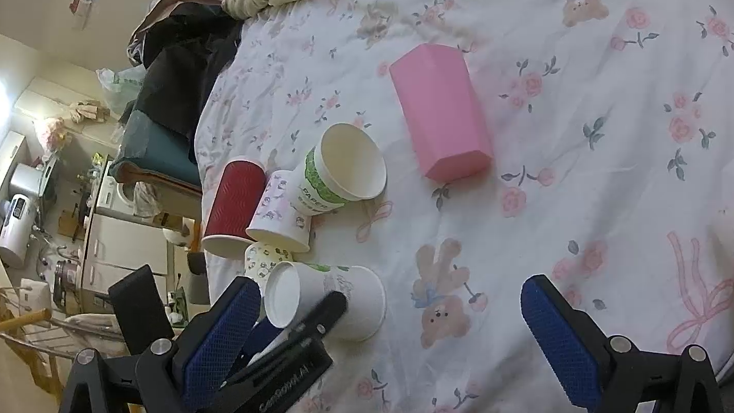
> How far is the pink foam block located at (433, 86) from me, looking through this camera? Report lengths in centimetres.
21.8 cm
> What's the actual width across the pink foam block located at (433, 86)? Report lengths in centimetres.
5.5 cm
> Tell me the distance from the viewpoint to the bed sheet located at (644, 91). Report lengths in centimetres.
15.1 cm
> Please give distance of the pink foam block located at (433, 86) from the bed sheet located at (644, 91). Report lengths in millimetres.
152 mm
